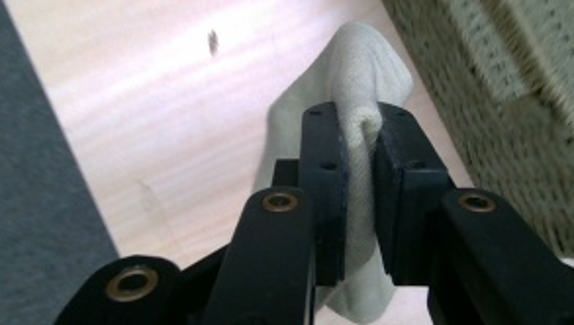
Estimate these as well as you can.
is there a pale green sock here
yes
